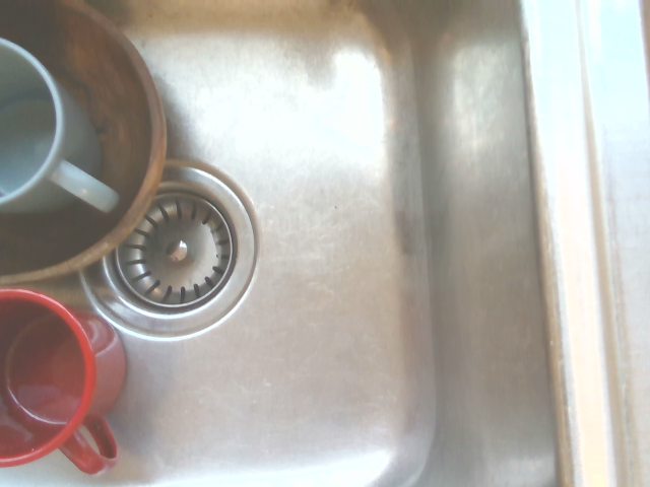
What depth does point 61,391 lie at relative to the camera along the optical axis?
394 millimetres

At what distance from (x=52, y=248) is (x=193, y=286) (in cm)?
9.2

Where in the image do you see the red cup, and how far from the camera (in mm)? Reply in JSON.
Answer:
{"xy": [51, 380], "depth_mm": 395}

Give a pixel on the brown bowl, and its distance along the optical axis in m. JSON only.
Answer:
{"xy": [122, 123], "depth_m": 0.400}

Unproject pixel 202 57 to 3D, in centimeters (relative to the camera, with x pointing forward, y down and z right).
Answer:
(42.7, -12.5, -8.5)

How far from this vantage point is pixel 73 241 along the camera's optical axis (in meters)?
0.401

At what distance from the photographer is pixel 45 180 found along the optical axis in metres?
0.329

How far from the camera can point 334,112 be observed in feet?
1.404

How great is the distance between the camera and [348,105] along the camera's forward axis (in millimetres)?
429

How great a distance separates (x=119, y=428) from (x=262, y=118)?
229mm

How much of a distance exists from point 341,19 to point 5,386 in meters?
0.327

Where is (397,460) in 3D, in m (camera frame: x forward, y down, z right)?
(0.413, 0.149, 0.048)

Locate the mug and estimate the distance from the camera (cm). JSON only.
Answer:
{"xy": [40, 133], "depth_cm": 40.1}

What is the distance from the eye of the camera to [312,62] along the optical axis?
42.9 cm

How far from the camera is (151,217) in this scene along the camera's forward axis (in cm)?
41.9

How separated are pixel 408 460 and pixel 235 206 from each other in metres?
0.207

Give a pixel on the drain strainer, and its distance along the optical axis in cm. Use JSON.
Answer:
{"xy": [175, 251], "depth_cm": 42.0}

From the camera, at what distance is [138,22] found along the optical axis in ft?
1.400
